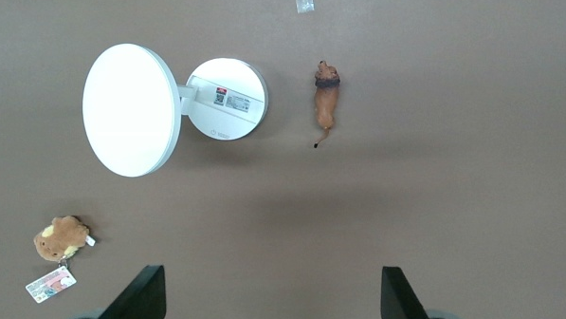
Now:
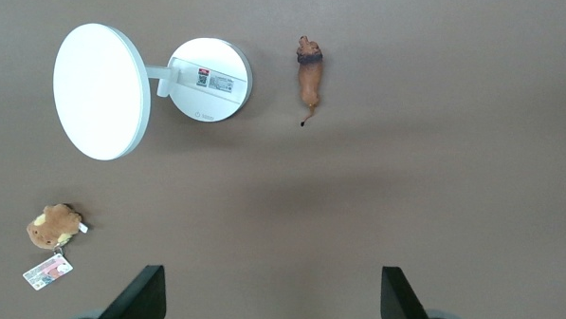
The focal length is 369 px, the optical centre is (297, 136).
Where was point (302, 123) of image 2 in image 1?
[316, 145]
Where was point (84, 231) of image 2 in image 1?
[91, 244]
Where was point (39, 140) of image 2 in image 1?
[52, 151]
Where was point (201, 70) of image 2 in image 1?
[219, 89]
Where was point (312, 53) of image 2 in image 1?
[331, 78]
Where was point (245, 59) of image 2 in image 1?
[262, 80]
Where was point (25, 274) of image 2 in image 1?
[27, 286]
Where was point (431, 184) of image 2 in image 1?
[441, 210]
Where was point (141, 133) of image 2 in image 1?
[170, 151]
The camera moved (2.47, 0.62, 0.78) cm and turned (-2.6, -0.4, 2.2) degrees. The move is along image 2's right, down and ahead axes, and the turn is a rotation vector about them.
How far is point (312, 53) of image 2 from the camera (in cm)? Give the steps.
Match in image 1: (331, 78)
Lens distortion: small
Corrected for the turn = (331, 78) rotated by (2.6, 0.4, -2.2) degrees = (331, 59)
Disparity in x = 331 - 312 = 19 px
Pixels from centre = 331 - 297 = 34 px
Depth = (focal length × move right - pixels from centre × move ahead) / disparity = (369 × 2.47 - 34 × 0.78) / 19 = (911.43 - 26.52) / 19 = 884.91 / 19 = 46.6 cm
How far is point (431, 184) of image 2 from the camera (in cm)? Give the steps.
Match in image 1: (441, 210)
Lens distortion: small
Corrected for the turn = (441, 210) rotated by (2.6, 0.4, -2.2) degrees = (445, 187)
Disparity in x = 445 - 431 = 14 px
Pixels from centre = 445 - 297 = 148 px
Depth = (focal length × move right - pixels from centre × move ahead) / disparity = (369 × 2.47 - 148 × 0.78) / 14 = (911.43 - 115.44) / 14 = 795.99 / 14 = 56.9 cm
